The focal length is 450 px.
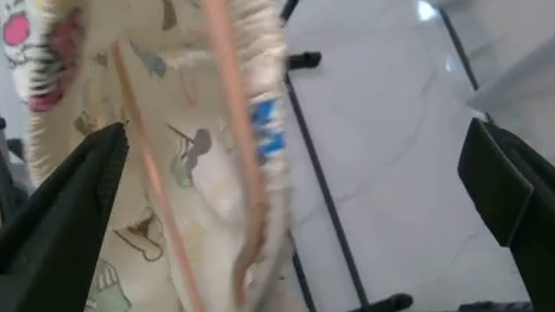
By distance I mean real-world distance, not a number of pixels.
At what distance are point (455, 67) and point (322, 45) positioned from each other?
16.90 inches

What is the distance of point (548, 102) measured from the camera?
3.857 feet

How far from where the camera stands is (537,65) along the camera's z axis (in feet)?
3.751

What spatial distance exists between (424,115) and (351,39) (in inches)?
12.36

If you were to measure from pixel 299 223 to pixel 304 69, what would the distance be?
0.441m

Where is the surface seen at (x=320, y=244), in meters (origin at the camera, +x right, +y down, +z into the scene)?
(0.107, 0.222, 1.160)

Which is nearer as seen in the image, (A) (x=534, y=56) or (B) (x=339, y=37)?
(A) (x=534, y=56)

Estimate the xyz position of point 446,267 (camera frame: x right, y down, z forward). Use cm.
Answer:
(44.7, 29.7, 122.5)

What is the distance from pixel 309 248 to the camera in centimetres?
115.1

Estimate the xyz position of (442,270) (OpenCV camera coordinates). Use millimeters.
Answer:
(434, 303, 1219)

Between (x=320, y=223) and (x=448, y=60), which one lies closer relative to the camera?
(x=320, y=223)

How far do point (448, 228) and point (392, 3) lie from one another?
72.2cm

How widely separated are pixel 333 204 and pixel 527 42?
64.5cm

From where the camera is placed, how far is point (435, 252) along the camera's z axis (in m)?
1.233

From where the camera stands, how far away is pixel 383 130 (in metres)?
1.313

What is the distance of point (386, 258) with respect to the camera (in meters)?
1.193

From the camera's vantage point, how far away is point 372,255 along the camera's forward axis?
3.892 ft

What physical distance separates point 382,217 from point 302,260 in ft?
0.829

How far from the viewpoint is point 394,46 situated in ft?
4.630

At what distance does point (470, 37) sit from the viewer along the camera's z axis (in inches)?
52.40
